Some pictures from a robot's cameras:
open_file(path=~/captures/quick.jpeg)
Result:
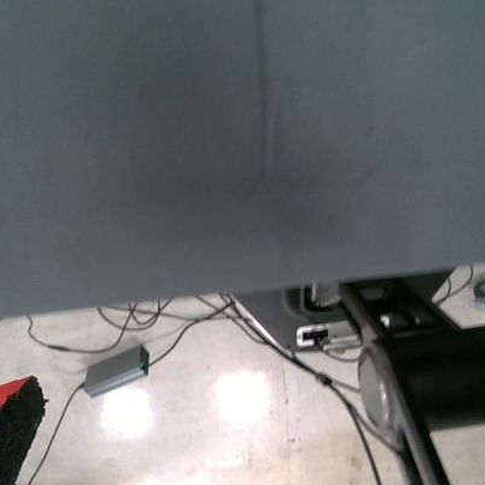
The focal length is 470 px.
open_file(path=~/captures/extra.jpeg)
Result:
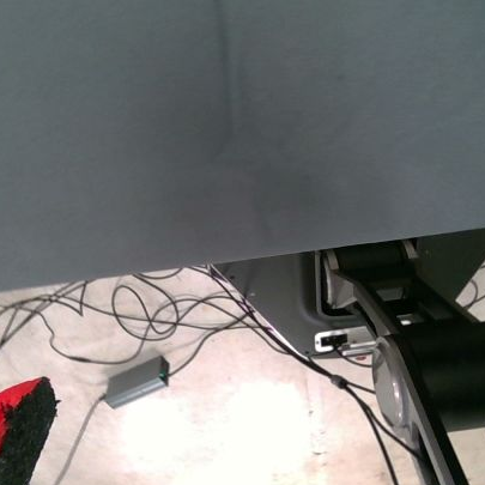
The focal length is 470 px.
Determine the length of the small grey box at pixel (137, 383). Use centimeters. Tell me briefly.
I'd put the small grey box at pixel (137, 383) at 22 centimeters.
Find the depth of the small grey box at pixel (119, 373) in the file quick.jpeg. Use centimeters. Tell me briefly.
Roughly 136 centimeters from the viewpoint.
